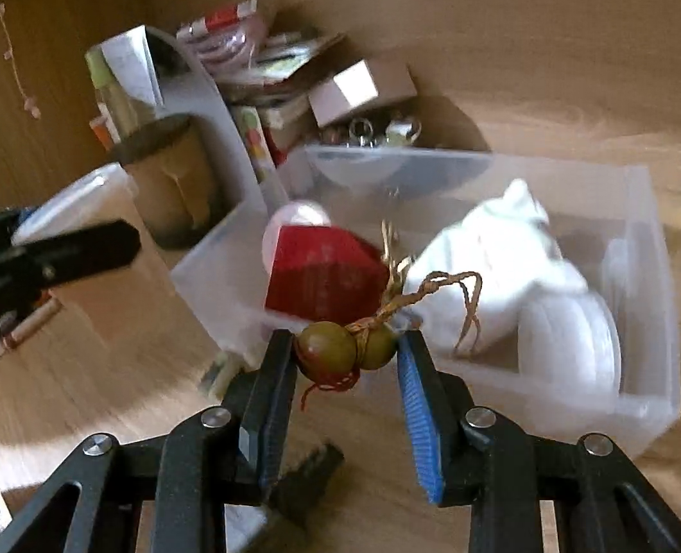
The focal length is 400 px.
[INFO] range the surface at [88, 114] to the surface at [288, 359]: 18.5 in
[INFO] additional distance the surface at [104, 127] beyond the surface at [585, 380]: 10.8 in
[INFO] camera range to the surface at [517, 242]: 6.9 in
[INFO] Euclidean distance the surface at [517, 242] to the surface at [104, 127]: 18.5 in
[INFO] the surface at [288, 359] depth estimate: 4.2 in
